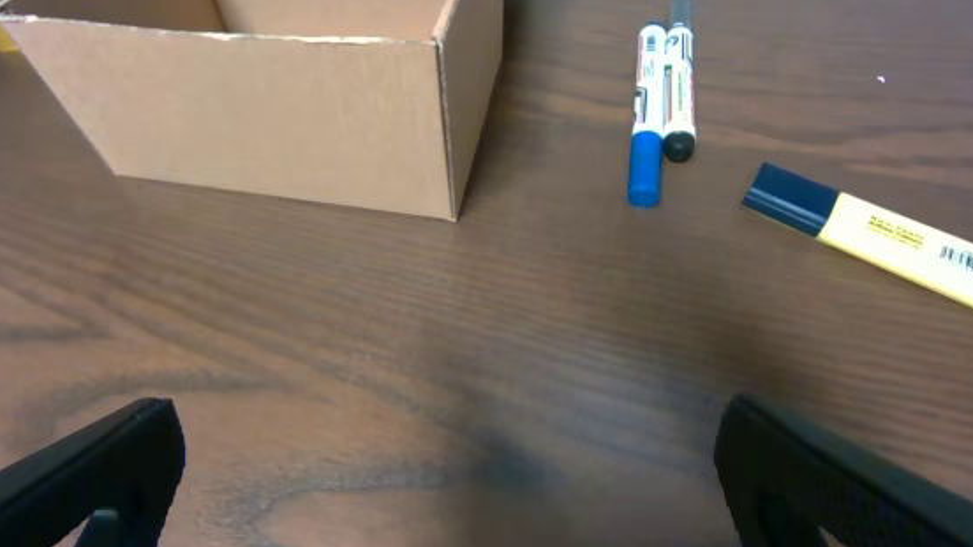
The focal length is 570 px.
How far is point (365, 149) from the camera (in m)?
0.252
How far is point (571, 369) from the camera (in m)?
0.223
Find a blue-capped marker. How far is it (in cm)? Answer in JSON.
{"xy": [646, 159], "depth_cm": 27.1}
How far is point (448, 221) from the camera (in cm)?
27.4
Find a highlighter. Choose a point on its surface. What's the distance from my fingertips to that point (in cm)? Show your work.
Where the fingertips would meet: at (441, 438), depth ≈ 9.5 cm
Highlighter: at (943, 263), depth ≈ 22.6 cm
Forward = object depth - fingertip depth = 22.6 - 9.5 = 13.1 cm
Right of the fingertips ≈ 20.0 cm
Down from the fingertips ≈ -2.1 cm
Total distance = √(forward² + right² + down²) = √(13.1² + 20.0² + (-2.1)²) = 24.0 cm
